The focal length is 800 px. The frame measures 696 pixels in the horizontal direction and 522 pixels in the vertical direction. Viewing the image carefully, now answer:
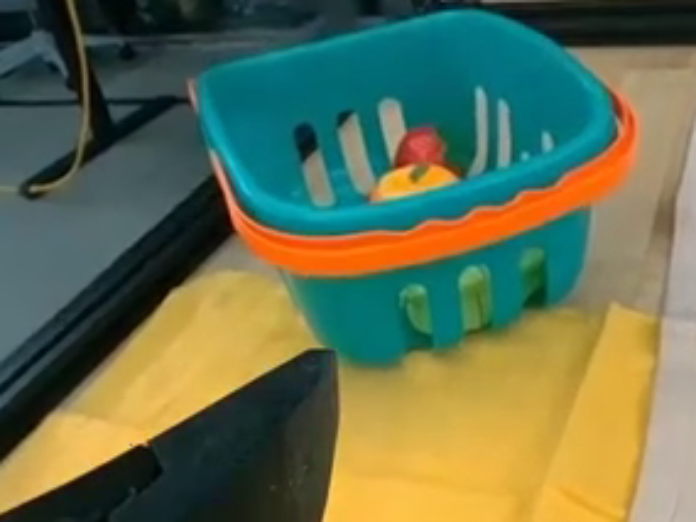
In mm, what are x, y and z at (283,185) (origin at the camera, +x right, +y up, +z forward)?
(-36, 45, 475)

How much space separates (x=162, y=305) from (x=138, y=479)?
14.37 inches

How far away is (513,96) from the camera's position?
404 mm

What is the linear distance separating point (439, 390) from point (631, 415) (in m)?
0.08

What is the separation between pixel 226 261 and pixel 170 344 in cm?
7.1

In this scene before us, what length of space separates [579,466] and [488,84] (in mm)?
233

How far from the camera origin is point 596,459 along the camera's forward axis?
0.902 feet

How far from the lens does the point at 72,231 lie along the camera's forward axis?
247.3 cm

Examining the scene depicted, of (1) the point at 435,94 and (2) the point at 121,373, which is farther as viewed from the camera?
(1) the point at 435,94

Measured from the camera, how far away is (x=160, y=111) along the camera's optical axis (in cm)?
323.2

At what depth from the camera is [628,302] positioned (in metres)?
0.35

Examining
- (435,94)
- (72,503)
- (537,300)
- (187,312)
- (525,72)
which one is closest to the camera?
(72,503)

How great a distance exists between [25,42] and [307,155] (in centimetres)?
365.8

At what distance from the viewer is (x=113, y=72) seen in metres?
3.77

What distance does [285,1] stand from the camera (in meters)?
3.59

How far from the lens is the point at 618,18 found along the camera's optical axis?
2.098 ft

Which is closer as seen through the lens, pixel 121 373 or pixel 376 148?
pixel 121 373

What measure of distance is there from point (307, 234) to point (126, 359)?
0.503 feet

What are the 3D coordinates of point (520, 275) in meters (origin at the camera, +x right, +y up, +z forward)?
(0.072, -0.006, 0.324)

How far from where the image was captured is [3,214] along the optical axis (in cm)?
269.5

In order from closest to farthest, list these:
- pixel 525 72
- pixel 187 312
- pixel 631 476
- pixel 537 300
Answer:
pixel 631 476 → pixel 537 300 → pixel 525 72 → pixel 187 312

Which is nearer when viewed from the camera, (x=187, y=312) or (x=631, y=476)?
(x=631, y=476)

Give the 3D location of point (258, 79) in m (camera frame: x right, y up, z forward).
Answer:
(-0.048, 0.101, 0.453)
